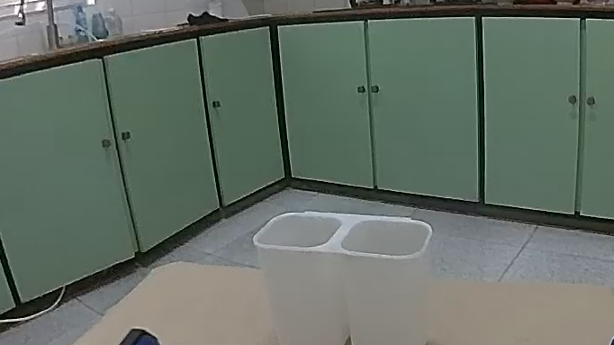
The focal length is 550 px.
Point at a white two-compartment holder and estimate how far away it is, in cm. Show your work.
Pixel: (342, 276)
Edges: (266, 286), (425, 294)
Apparent size = sqrt((425 - 266)**2 + (294 - 286)**2) = 159 px
Physical size ~ 13.9 cm
Distance from the camera = focal length * physical size / apparent size = 550 * 13.9 / 159 = 48.1 cm
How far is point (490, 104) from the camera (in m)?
1.923
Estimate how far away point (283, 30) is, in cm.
229.1
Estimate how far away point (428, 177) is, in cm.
215.2
